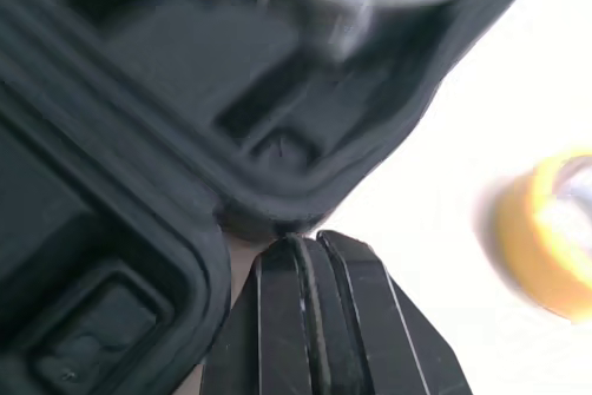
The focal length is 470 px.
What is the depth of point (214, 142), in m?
0.11
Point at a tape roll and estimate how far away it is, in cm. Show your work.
Position in the image: (571, 218)
Endpoints: (570, 153), (570, 318)
Span in the image = 318 - 153 = 165 px
True span ~ 5.0 cm
Depth = focal length * true span / span in the image = 470 * 5.0 / 165 = 14.2 cm
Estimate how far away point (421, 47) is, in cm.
13.9
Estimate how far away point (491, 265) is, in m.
0.14
